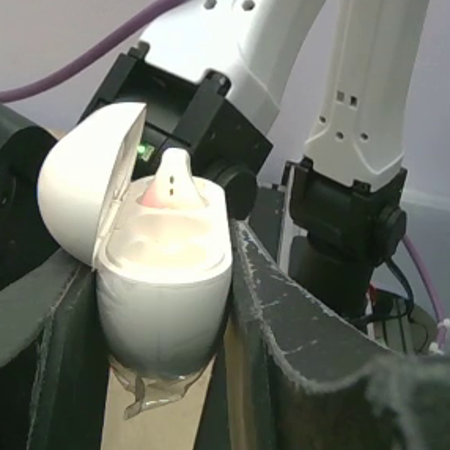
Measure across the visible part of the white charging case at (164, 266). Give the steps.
Real span ≈ 5.1 cm
Endpoints: (87, 118), (211, 356)
Span in the image = sqrt((211 - 87)^2 + (356 - 118)^2) = 268 px
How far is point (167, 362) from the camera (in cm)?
10.5
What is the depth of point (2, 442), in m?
0.05
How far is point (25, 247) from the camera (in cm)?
20.5
